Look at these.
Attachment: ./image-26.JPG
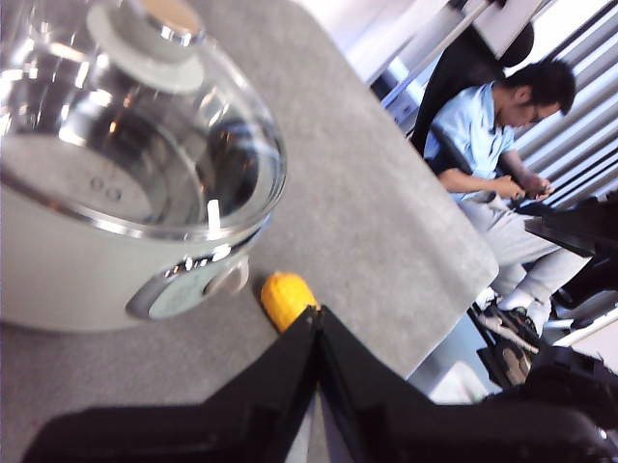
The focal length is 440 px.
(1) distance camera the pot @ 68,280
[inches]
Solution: 9.2 in
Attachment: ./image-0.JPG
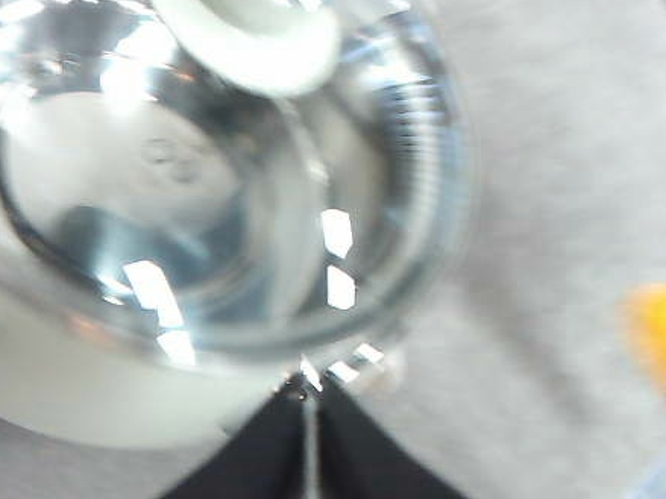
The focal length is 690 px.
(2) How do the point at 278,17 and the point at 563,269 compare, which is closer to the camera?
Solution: The point at 278,17
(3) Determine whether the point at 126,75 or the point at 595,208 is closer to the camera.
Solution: The point at 126,75
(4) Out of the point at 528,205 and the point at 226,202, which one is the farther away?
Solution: The point at 528,205
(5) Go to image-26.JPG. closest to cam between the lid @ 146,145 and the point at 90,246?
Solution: The point at 90,246
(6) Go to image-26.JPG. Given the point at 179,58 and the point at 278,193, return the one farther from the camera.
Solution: The point at 278,193
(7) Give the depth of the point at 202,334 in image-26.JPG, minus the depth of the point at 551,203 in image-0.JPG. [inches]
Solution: -7.3 in
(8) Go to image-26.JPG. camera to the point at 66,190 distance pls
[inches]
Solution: 13.8 in
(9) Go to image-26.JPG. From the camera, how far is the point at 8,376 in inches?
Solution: 10.5 in
